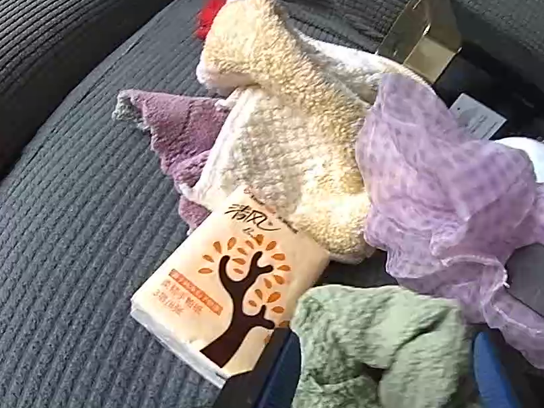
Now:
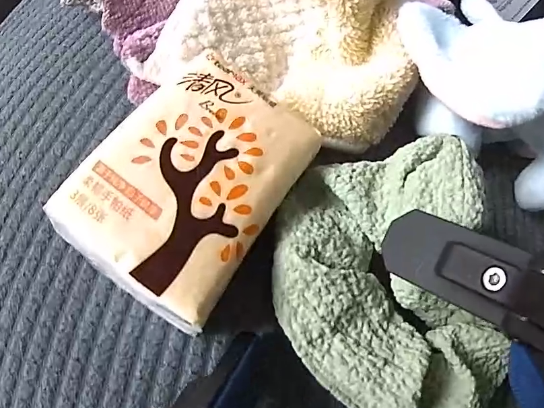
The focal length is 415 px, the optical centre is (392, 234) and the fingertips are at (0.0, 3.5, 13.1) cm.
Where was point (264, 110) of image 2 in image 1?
[289, 236]
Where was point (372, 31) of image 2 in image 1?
[365, 167]
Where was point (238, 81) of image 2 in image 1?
[269, 212]
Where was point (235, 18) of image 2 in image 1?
[261, 153]
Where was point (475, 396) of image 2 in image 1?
out of view
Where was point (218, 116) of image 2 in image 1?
[257, 240]
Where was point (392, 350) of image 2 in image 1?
out of view
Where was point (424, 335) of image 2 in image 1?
out of view
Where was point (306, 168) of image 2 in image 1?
[319, 278]
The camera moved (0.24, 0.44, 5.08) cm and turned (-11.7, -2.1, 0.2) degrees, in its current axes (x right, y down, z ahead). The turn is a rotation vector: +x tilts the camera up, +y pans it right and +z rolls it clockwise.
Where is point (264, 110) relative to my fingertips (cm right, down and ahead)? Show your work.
Match in image 1: (289, 236)
Lens distortion: too large to triangulate
Depth ≈ 12.0 cm
Right of the camera ≈ -4.0 cm
Down from the camera ≈ -3.8 cm
Offset = (right, down, depth) - fingertips = (-4.0, -3.8, 12.0) - (0.0, 3.5, 13.1) = (-4.0, -7.3, -1.1) cm
If I closed now, would that point be between the fingertips? no
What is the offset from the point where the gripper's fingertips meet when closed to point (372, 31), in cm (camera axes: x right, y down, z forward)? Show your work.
Match in image 1: (365, 167)
Lens distortion: too large to triangulate
Depth ≈ 15.2 cm
Right of the camera ≈ -0.8 cm
Down from the camera ≈ -8.1 cm
Offset = (right, down, depth) - fingertips = (-0.8, -8.1, 15.2) - (0.0, 3.5, 13.1) = (-0.8, -11.6, 2.1) cm
If I closed now, would that point be between the fingertips? no
